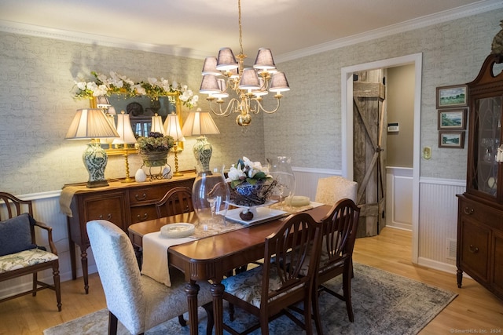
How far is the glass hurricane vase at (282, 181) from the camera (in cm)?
258.4
